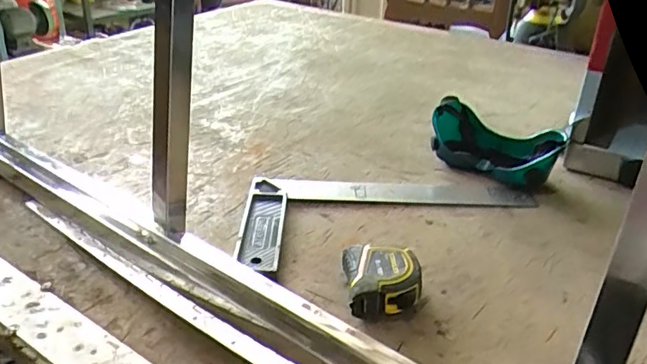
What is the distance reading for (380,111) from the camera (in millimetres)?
952

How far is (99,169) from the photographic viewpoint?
733 millimetres

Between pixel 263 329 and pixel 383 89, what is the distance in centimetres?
71.7

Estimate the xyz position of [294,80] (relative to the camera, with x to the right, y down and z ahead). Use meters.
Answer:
(-0.058, -0.207, 1.100)

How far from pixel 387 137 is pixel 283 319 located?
0.47 m

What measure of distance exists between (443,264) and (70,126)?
0.60 metres

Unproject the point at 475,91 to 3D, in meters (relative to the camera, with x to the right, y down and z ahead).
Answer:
(0.303, -0.181, 1.077)

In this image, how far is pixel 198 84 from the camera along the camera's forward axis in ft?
3.52

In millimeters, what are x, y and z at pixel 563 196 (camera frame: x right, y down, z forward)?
(308, 19, 693)

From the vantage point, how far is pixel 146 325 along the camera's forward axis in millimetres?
478

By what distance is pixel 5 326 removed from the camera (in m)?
0.47

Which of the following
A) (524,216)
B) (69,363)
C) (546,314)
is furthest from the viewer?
(524,216)

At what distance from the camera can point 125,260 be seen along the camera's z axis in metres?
0.55

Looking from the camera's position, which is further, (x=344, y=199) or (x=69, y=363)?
(x=344, y=199)

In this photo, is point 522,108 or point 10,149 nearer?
point 10,149

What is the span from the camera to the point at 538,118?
946 millimetres

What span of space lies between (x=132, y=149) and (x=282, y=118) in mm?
256

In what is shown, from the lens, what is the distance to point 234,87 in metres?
1.08

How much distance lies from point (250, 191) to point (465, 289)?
0.28 m

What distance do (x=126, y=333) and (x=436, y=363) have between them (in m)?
0.27

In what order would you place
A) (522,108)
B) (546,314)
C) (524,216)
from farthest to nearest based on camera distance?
(522,108)
(524,216)
(546,314)

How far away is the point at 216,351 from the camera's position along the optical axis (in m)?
0.45

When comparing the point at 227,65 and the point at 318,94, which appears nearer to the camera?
the point at 318,94
